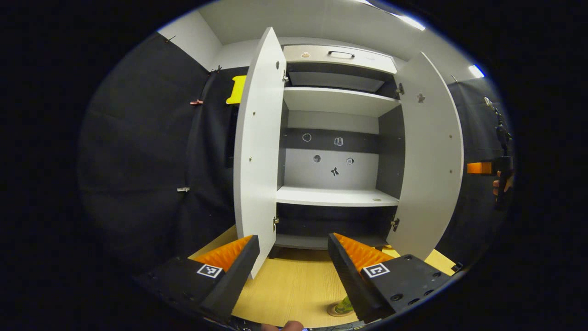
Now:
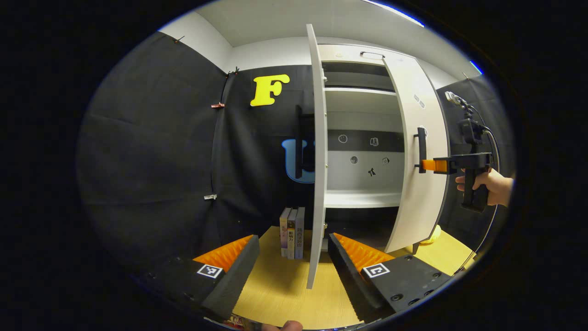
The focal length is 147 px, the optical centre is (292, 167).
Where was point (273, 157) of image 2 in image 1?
hidden
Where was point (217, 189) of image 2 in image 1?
[190, 182]
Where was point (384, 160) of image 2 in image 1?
[349, 160]
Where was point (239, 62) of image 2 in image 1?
[223, 61]
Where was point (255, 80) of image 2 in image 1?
[234, 78]
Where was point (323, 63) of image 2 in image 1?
[288, 63]
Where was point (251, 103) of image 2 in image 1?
[227, 101]
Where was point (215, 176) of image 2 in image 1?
[189, 170]
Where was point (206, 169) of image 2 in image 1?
[180, 162]
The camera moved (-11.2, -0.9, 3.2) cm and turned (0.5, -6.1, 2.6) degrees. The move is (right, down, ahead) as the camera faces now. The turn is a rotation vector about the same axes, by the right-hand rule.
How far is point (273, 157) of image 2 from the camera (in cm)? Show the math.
Same point in image 1: hidden, so can't triangulate
Depth ~ 91.5 cm
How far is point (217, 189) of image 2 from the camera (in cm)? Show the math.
Same point in image 1: (190, 182)
Lens distortion: too large to triangulate
Depth ~ 85.6 cm
